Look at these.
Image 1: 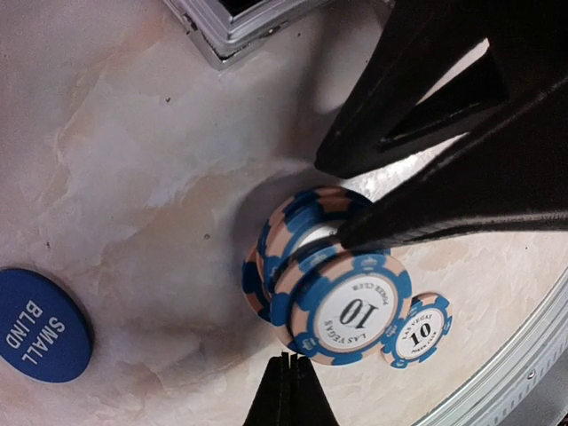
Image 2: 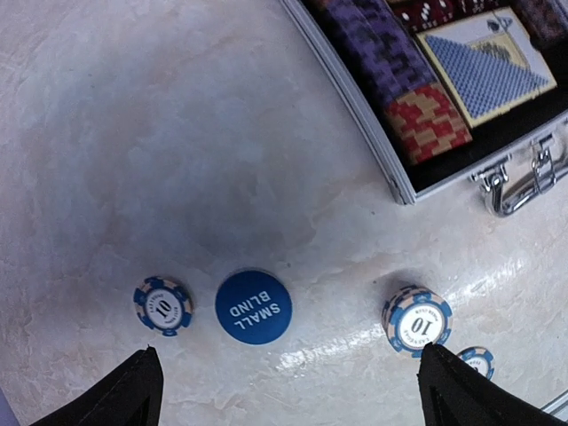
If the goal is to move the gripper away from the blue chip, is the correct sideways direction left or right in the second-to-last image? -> left
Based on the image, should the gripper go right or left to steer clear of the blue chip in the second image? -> right
